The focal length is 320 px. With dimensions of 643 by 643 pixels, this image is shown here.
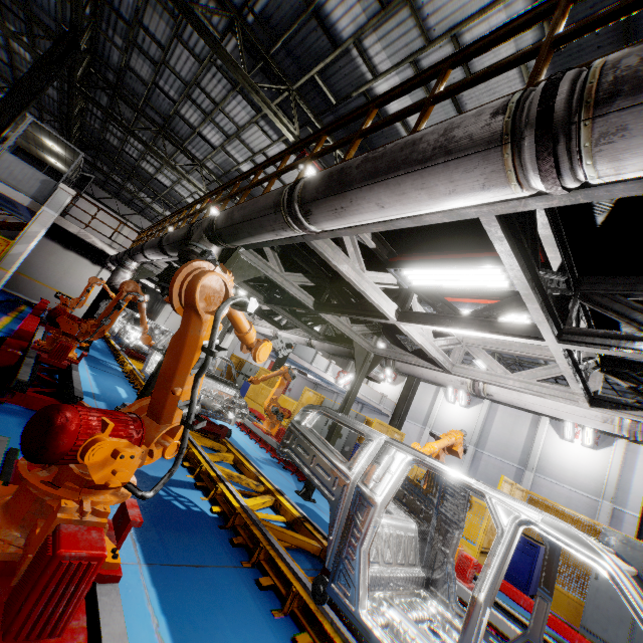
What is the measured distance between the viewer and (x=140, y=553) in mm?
2848

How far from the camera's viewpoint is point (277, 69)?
8.51 metres

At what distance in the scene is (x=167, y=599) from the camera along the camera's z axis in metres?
2.50

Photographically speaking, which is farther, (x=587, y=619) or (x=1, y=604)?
(x=587, y=619)

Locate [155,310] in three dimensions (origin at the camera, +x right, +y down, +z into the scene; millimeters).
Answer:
(-11556, -733, 22344)

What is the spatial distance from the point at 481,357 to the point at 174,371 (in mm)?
5292

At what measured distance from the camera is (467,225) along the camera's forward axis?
136 inches

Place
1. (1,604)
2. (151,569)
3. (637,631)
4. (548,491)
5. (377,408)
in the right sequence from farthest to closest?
(377,408) > (548,491) > (637,631) > (151,569) > (1,604)

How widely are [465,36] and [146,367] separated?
33.9 ft

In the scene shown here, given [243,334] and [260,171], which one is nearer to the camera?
[243,334]

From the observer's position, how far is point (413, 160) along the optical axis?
6.28 ft

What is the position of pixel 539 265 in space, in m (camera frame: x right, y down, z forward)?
(1.81, -0.46, 2.67)

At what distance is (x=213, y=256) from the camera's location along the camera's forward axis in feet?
8.14

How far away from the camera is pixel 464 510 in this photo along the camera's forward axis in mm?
3758

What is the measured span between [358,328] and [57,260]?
727 inches

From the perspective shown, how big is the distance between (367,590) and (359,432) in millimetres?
1271

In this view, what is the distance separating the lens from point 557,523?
213 cm

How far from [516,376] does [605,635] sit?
5.92 meters

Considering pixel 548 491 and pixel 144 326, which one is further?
pixel 548 491

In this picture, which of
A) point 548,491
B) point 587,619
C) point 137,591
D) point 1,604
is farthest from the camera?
point 548,491

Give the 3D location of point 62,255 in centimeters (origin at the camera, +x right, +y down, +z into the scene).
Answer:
(-1403, -357, 1744)

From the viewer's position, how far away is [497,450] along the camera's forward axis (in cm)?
2395

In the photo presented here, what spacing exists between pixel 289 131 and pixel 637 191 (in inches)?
356
